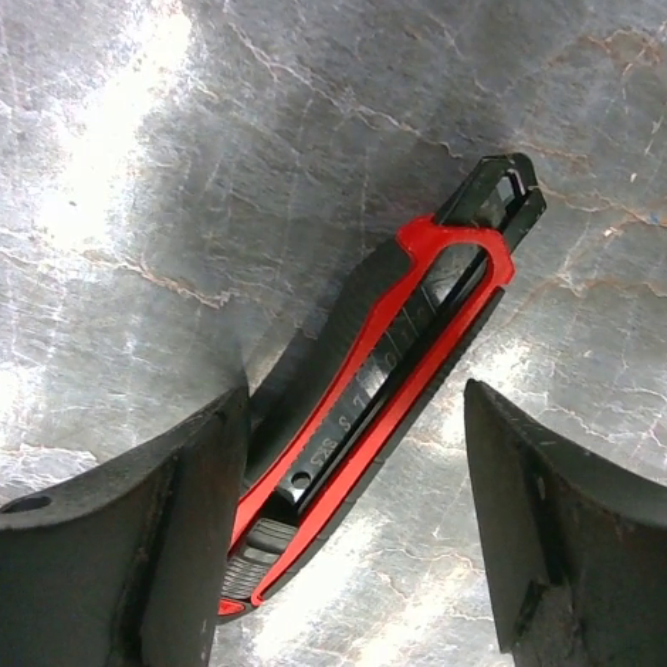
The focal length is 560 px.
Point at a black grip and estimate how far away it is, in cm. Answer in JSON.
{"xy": [383, 268], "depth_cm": 12.8}
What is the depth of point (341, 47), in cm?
11.5
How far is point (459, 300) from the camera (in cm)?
13.3
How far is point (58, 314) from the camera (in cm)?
13.2
